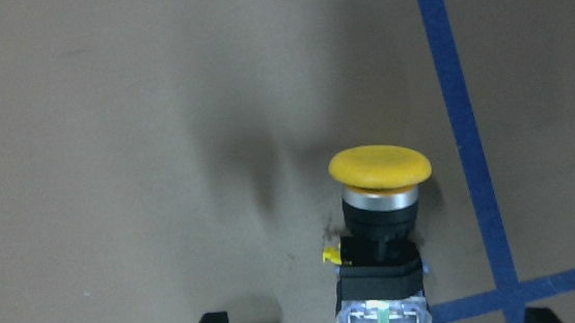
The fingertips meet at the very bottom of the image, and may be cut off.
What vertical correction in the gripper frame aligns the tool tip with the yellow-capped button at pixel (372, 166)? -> up 5.0 centimeters
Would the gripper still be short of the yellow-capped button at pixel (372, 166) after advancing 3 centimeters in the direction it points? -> no
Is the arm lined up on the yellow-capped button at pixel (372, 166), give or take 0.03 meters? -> no
